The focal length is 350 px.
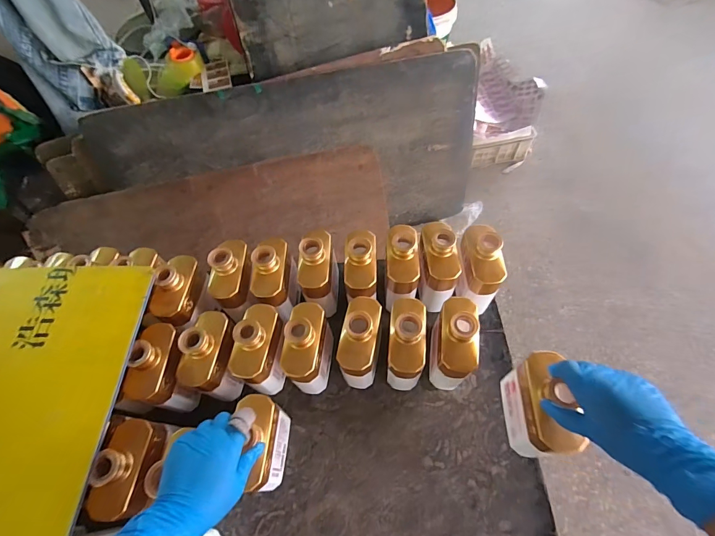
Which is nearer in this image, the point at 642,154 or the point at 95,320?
the point at 95,320

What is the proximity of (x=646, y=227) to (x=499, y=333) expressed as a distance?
4.679 feet

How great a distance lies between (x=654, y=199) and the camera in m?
1.676

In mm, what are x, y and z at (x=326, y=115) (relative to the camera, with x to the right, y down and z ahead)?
(-103, -506, 1151)

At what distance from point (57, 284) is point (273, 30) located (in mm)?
992

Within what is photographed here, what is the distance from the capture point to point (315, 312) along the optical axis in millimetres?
542

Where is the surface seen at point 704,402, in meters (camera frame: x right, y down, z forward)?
(1.173, 0.454, 1.179)

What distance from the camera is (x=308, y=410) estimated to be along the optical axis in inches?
23.40

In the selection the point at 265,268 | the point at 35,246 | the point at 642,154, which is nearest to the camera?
the point at 265,268

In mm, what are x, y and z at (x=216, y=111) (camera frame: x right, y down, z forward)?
(-445, -494, 1097)

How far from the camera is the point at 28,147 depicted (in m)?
1.220

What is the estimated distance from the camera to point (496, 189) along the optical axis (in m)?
1.701

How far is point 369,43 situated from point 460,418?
1215 millimetres

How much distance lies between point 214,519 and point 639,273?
1.733 metres

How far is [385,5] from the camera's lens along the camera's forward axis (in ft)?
3.822

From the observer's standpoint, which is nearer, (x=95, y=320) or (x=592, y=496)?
(x=95, y=320)

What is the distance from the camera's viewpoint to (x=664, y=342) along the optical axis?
49.52 inches

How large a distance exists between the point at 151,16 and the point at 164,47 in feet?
0.538

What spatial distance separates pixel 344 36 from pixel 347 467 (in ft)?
4.169

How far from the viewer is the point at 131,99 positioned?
1199mm

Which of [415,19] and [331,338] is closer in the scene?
[331,338]

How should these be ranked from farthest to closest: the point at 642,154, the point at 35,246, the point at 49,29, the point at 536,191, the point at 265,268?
the point at 642,154 > the point at 536,191 > the point at 35,246 > the point at 49,29 > the point at 265,268

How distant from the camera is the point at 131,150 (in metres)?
1.109
